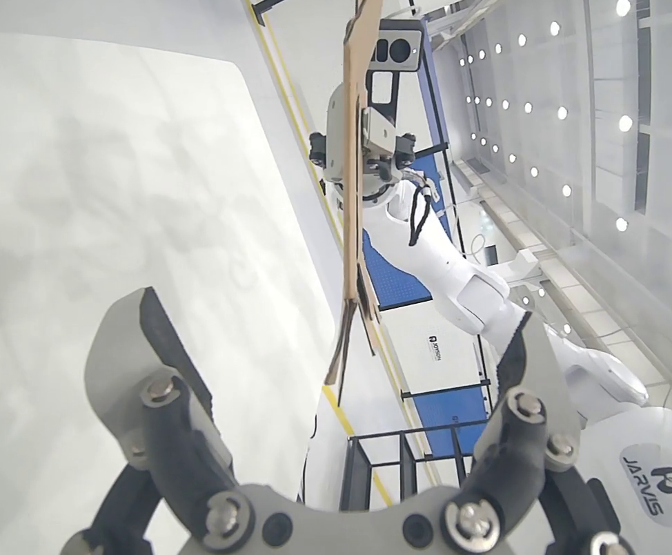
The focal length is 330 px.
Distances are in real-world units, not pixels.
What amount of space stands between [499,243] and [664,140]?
10.265 feet

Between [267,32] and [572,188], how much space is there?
474.0 centimetres

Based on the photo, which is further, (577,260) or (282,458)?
(577,260)

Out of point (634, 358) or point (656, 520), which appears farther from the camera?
point (634, 358)

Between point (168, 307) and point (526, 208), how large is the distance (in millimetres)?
7003

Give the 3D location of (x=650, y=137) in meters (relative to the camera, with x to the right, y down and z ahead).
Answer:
(3.462, -1.567, 3.372)

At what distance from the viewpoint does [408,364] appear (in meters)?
3.829

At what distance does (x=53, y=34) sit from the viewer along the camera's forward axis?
3.080 ft

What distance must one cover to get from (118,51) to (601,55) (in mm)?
5382

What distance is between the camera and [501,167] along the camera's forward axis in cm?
632.5

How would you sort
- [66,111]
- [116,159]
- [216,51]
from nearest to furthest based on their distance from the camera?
[66,111], [116,159], [216,51]

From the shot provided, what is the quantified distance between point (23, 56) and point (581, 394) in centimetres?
79.4

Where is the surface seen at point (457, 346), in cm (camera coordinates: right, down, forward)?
(135.8, 77.6, 360.6)

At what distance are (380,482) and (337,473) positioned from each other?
0.765m

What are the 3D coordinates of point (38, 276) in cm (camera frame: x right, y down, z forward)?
(-20.3, -0.1, 22.4)

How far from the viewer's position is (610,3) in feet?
11.069

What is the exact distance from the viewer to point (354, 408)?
2487 mm

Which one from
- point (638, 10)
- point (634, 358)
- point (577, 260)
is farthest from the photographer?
point (577, 260)

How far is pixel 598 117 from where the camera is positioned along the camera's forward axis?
4051mm

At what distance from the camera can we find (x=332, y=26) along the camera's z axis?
255.6cm

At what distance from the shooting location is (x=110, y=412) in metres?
0.073

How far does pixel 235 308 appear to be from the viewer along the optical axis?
44.0cm

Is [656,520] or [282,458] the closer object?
[656,520]
